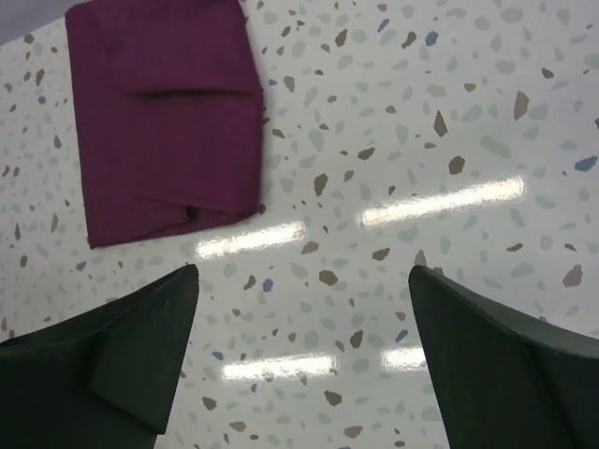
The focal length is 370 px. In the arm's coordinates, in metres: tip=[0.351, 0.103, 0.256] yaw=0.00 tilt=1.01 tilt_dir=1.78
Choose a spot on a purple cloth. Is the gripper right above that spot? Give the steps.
Purple cloth: at (167, 91)
Spot straight below the gripper: (381, 270)
Error right in the image ≈ -0.238 m
Error up in the image ≈ 0.210 m
Image right, in the arm's axes = (cos(yaw), sin(yaw)) = (cos(0.00), sin(0.00)) = (1.000, 0.000)
Image up, in the arm's axes = (-sin(yaw), cos(yaw)) = (0.000, 1.000)
Move = error right × image right + error up × image up = -0.238 × (1.000, 0.000) + 0.210 × (0.000, 1.000) = (-0.238, 0.210) m
New position = tip + move = (0.351, 0.103) + (-0.238, 0.210) = (0.113, 0.313) m
Length of the move = √((-0.238)² + 0.210²) = 0.317 m
Lined up (within 0.02 m)? 0.317 ≥ 0.02, so no
